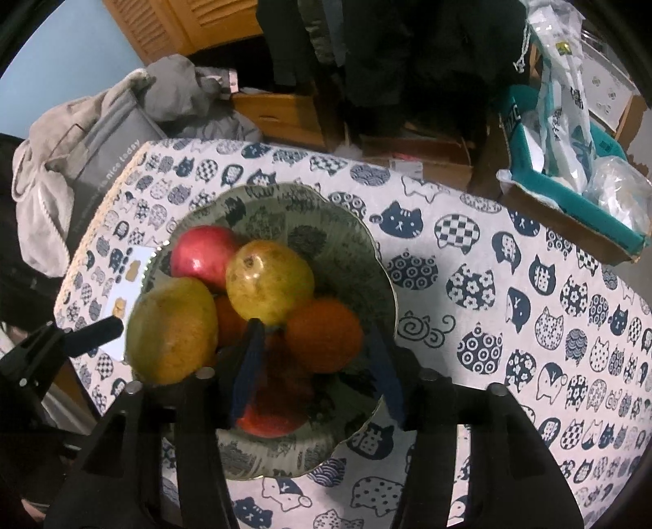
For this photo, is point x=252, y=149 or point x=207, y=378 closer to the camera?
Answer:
point x=207, y=378
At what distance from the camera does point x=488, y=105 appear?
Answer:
31.4 centimetres
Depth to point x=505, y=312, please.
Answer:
15.1 centimetres
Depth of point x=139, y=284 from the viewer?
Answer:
26.7 centimetres
